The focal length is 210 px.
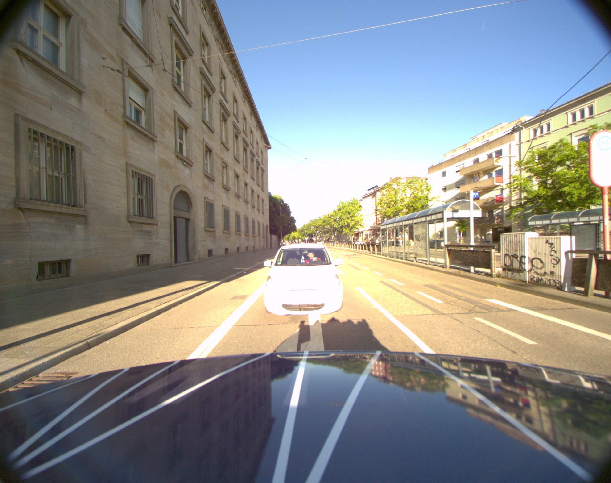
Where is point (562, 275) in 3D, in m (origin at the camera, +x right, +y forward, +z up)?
(6.22, 5.21, -0.76)

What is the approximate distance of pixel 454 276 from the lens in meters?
8.21

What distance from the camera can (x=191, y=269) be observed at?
12.1 meters

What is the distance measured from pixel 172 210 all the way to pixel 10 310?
762 centimetres

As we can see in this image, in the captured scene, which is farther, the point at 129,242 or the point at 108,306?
the point at 129,242

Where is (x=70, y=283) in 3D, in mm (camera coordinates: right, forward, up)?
(-7370, 6695, -1240)

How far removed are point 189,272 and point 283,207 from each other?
50.3 metres

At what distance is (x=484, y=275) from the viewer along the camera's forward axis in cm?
854

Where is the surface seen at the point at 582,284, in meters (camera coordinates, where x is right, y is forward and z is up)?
(6.28, 4.89, -0.92)

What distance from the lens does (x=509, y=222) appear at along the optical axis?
96.7 ft

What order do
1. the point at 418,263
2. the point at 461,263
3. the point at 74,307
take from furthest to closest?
the point at 418,263 → the point at 461,263 → the point at 74,307

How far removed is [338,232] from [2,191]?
7495cm

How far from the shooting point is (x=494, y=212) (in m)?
31.4

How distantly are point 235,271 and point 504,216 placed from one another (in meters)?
36.9

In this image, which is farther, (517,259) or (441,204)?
(441,204)

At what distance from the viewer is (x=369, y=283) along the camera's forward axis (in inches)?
318

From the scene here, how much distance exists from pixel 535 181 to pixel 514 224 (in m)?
9.19

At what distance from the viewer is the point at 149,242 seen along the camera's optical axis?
33.0 ft

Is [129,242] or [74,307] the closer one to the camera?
[74,307]

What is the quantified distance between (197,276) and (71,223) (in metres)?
4.52

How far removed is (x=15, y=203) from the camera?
215 inches

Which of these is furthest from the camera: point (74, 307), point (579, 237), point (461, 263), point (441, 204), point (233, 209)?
point (441, 204)

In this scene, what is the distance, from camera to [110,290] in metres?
6.96
